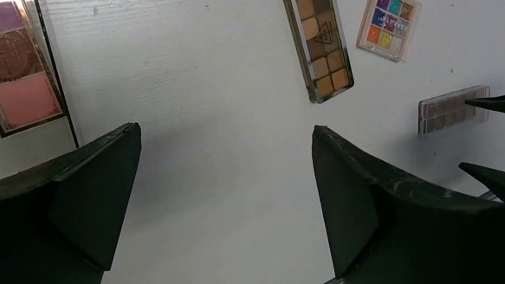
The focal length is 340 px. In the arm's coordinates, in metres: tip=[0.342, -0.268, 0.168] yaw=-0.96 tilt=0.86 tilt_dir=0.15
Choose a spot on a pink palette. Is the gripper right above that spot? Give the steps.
Pink palette: pixel (7, 66)
Where the gripper would land: (148, 91)
Gap right in the picture ≈ -0.098 m
Gap up in the picture ≈ 0.025 m
Picture right, in the arm's axes = (cos(yaw), sin(yaw)) = (cos(-0.96), sin(-0.96)) = (0.574, -0.819)
Picture up, in the arm's axes = (-sin(yaw), cos(yaw)) = (0.819, 0.574)
Move = gap right × picture right + gap up × picture up = -0.098 × (0.574, -0.819) + 0.025 × (0.819, 0.574) = (-0.036, 0.095) m
Target = tip + move = (0.342, -0.268) + (-0.036, 0.095) = (0.306, -0.173) m
Distance to move = √((-0.036)² + 0.095²) = 0.102 m
Lined up (within 0.02 m)? 0.102 ≥ 0.02, so no
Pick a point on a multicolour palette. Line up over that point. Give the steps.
Multicolour palette: pixel (391, 12)
Where the gripper would land: (148, 91)
Gap right in the picture ≈ 0.265 m
Gap up in the picture ≈ 0.076 m
Picture right, in the arm's axes = (cos(yaw), sin(yaw)) = (cos(-0.96), sin(-0.96)) = (0.574, -0.819)
Picture up, in the arm's axes = (-sin(yaw), cos(yaw)) = (0.819, 0.574)
Move = gap right × picture right + gap up × picture up = 0.265 × (0.574, -0.819) + 0.076 × (0.819, 0.574) = (0.214, -0.173) m
Target = tip + move = (0.342, -0.268) + (0.214, -0.173) = (0.556, -0.441) m
Distance to move = √(0.214² + (-0.173)²) = 0.275 m
Lined up before the move (within 0.02 m)? 0.275 ≥ 0.02, so no
